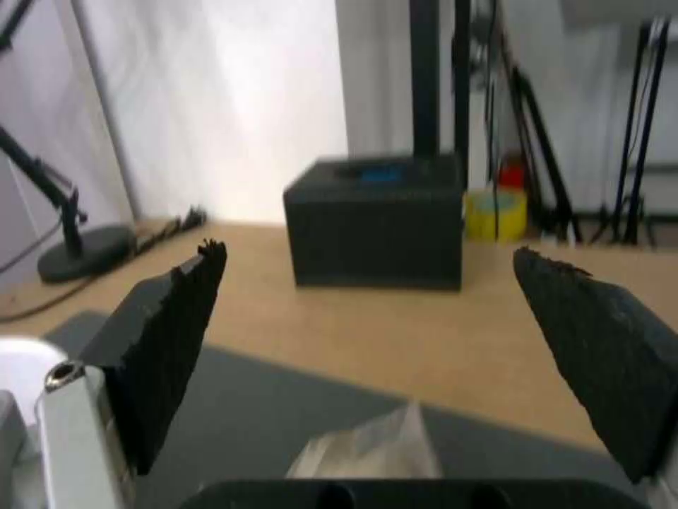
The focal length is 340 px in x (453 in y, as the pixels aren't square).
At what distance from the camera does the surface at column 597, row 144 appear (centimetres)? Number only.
223.5
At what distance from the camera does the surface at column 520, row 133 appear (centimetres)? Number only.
215.1
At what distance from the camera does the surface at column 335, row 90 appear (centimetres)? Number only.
50.2
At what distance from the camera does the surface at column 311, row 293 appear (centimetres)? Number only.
41.7
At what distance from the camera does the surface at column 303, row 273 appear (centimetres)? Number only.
42.2
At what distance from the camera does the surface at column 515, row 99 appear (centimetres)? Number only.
209.1
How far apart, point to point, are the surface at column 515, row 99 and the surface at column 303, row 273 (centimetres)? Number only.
213.2
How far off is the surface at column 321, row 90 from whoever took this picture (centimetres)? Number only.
51.0
